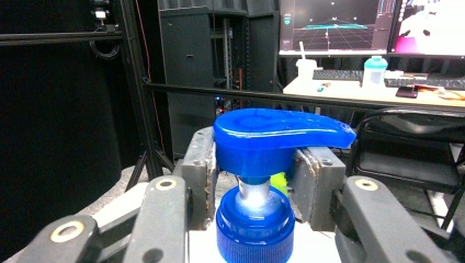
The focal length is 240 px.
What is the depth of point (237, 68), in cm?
206.3
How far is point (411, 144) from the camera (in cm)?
117.3
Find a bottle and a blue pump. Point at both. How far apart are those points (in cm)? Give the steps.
Bottle: at (375, 65), depth ~ 102.0 cm
Blue pump: at (250, 232), depth ~ 9.0 cm
Offset across the image ~ 69.2 cm
Depth offset = 102.0 - 9.0 = 93.0 cm
Distance = sqrt(offset across the image**2 + depth offset**2) = sqrt(69.2**2 + 93.0**2) = 115.9 cm
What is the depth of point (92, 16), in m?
1.23
